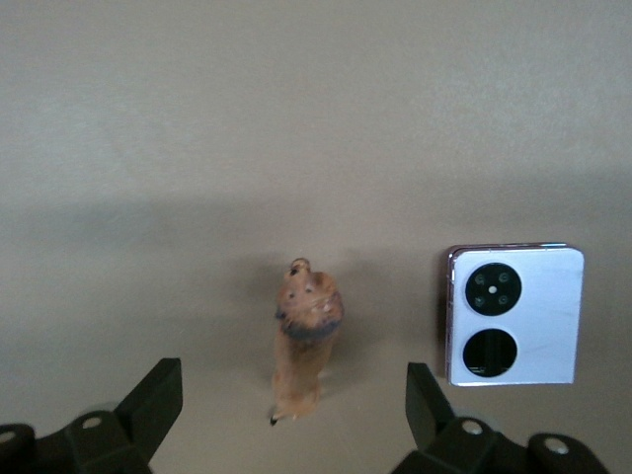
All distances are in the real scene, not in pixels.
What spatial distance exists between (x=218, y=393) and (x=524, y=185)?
23.4 centimetres

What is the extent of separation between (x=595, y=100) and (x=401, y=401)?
21.2 centimetres

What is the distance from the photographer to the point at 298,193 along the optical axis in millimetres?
229

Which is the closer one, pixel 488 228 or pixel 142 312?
pixel 488 228

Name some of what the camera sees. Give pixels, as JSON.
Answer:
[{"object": "lion statue", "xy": [305, 347]}]

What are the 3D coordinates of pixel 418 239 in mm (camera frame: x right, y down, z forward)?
(59, -1, 230)

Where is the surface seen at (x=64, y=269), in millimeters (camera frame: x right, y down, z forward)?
(-166, 18, 247)

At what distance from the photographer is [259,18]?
0.211m

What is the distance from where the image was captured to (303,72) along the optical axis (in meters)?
0.215

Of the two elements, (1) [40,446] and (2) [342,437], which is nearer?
(1) [40,446]

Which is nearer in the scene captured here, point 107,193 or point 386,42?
point 386,42

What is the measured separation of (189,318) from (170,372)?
11.3 cm

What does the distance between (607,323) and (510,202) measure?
0.325 ft

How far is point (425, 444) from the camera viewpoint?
0.391 ft

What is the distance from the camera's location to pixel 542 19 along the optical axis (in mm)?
203

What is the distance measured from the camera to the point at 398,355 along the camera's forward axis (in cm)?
24.5

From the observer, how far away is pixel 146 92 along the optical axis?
0.222 m

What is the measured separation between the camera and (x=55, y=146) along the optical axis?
0.232 m
